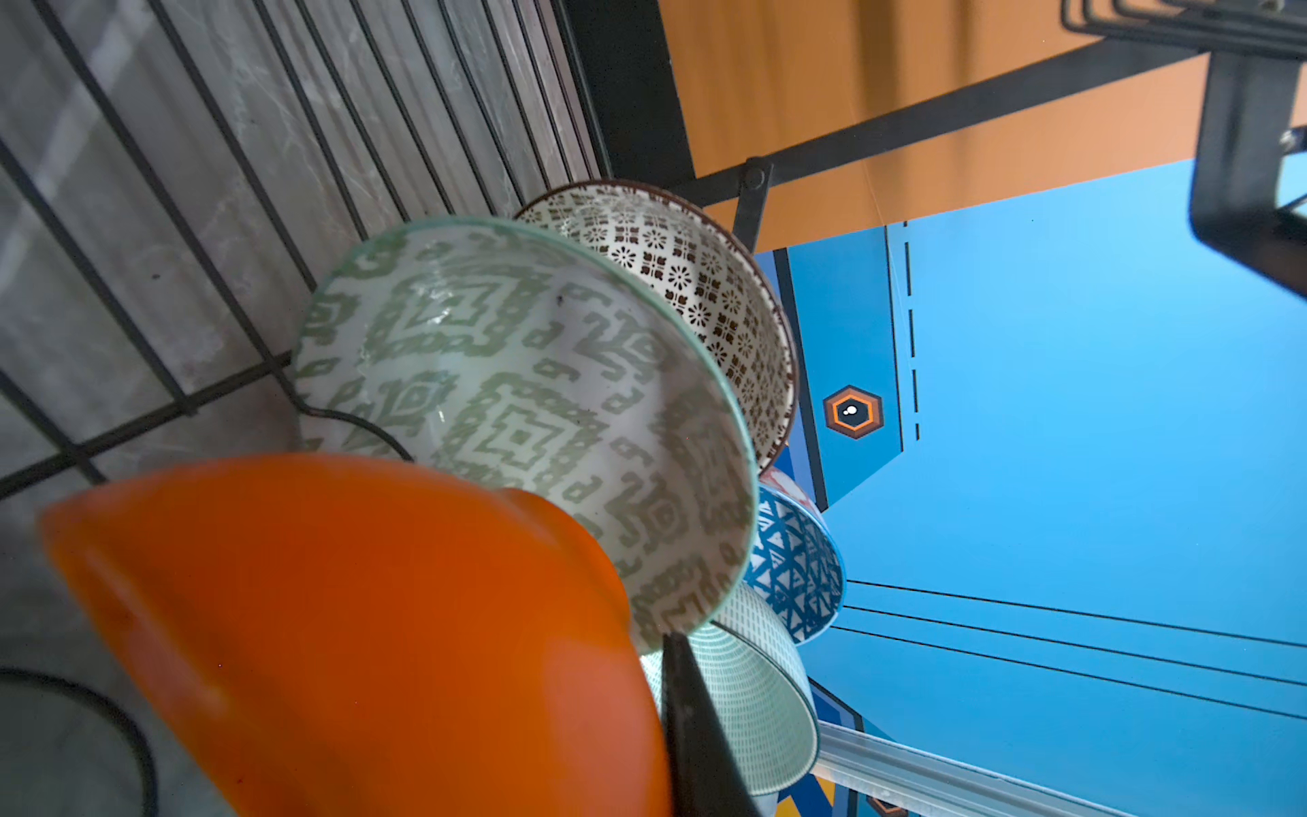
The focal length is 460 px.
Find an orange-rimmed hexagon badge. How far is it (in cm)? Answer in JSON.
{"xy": [855, 410], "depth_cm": 37.6}
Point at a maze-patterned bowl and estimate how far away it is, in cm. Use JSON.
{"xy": [478, 335], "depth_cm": 13.6}
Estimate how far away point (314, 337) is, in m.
0.113
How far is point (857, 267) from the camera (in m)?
0.325
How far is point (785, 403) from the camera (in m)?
0.150
